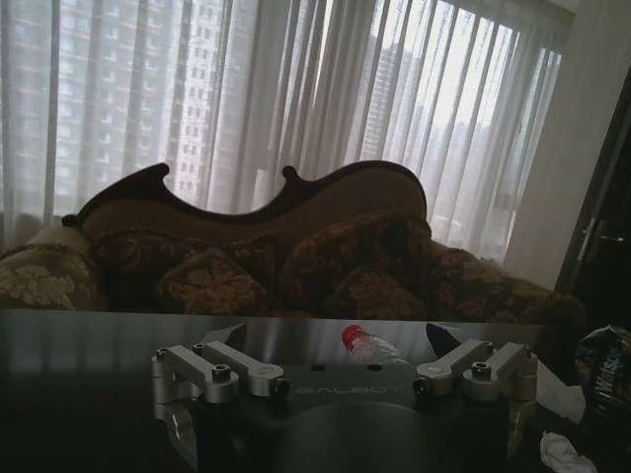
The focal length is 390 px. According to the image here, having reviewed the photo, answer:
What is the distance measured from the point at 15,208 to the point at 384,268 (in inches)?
72.34

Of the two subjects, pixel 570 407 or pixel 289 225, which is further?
pixel 289 225

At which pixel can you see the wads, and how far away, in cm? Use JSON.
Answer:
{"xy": [563, 454], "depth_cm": 38.4}

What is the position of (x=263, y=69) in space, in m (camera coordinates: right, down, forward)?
(-0.291, -0.931, 2.179)

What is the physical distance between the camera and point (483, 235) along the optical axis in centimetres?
304.8

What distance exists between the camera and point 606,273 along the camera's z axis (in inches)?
81.37

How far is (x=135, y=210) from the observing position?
1.56m

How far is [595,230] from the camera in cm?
199.4

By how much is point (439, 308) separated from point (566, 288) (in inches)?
39.22

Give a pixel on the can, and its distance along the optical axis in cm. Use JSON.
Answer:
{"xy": [605, 364], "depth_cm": 52.9}

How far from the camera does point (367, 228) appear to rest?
1705 millimetres

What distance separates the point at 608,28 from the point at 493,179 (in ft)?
3.71

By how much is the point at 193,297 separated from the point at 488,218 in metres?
2.48

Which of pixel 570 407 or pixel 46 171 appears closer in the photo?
pixel 570 407

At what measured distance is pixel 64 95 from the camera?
1.89 metres

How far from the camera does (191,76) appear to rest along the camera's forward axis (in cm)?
205.4

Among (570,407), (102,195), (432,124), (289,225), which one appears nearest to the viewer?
(570,407)

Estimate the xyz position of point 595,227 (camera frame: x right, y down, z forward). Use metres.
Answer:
(1.452, -0.046, 1.994)

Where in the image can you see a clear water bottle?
(370, 346)

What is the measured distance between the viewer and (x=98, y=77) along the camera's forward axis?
1.91 metres
